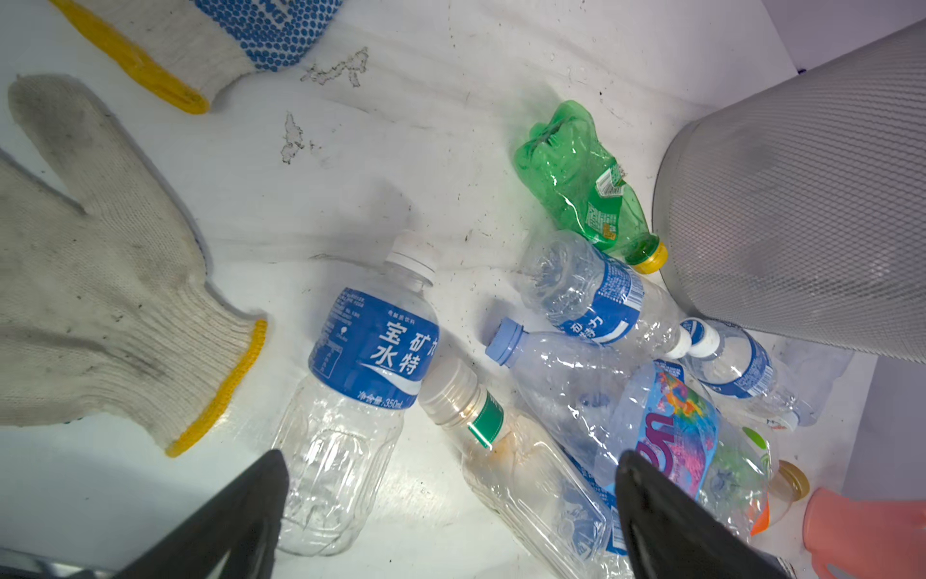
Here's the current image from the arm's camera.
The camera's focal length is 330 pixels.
Q: Picture a shutter sliding down over the image from the top. Which gets covered first: the green bottle at (x=567, y=170) or the white work glove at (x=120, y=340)?
A: The green bottle
Q: The arm must reach the white work glove, starting from the green bottle at (x=567, y=170); which direction across the image is that, right or left?
A: Left
Q: Would the white work glove sit on the right once the photo is rotated through 180 degrees?
A: Yes
Q: Reading the photo row by row from the top, which of the white work glove or the green bottle at (x=567, y=170) would you reach first?
A: The green bottle
